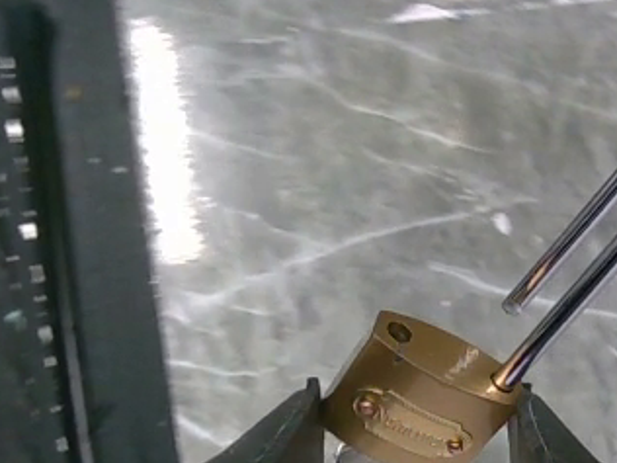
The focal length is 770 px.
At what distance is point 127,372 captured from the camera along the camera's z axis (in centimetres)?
29.9

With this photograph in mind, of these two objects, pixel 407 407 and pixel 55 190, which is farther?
pixel 55 190

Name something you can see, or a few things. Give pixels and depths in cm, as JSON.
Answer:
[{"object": "brass padlock", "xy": [422, 397], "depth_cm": 13.0}]

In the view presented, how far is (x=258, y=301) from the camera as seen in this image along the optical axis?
297 mm

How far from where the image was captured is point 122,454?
0.970ft

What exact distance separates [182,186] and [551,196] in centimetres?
14.2

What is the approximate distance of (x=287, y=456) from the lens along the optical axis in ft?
0.367

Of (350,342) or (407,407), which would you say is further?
(350,342)

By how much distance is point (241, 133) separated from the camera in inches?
12.08

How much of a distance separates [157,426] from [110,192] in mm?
90

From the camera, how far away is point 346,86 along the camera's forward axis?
1.004 feet

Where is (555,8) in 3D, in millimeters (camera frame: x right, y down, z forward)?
(98, -89, 303)

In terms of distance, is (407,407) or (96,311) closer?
(407,407)

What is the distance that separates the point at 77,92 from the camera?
0.317m

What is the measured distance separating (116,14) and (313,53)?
76 millimetres

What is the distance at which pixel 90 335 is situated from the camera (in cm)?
30.3

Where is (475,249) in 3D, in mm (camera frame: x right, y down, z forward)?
(64, 7, 293)

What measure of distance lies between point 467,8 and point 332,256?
11.1 centimetres
